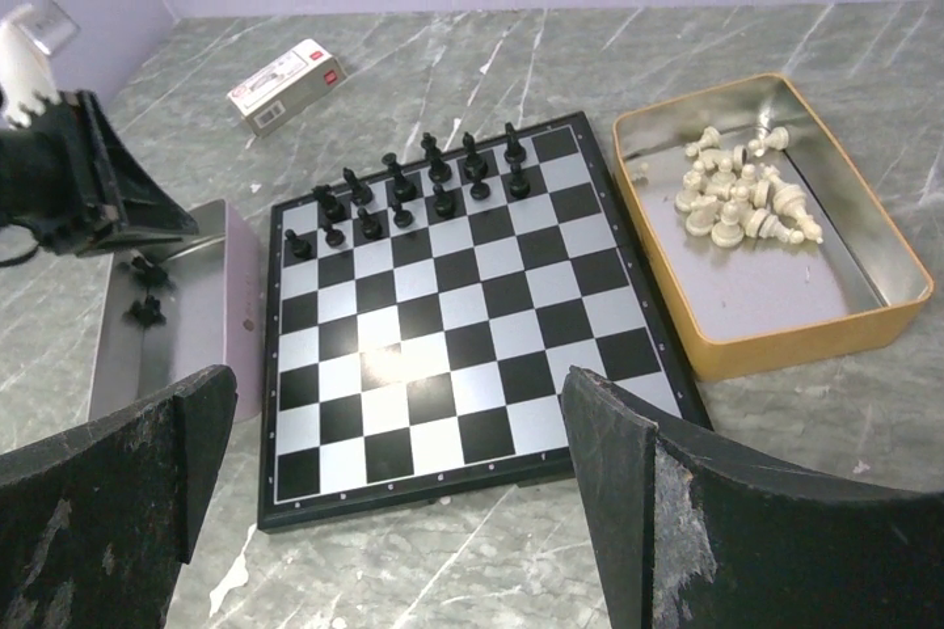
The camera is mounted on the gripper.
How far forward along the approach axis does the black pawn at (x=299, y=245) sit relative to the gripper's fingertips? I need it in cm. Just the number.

26.2

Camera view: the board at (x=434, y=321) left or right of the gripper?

right

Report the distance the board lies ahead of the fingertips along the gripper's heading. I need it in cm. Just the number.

17.2

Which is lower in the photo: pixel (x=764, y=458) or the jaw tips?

Pixel (x=764, y=458).

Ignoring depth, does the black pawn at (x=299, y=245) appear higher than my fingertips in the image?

Yes.

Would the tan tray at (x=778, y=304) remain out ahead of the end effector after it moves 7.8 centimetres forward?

Yes.

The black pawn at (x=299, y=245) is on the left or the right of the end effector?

left

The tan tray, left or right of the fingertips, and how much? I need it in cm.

right by 22.8

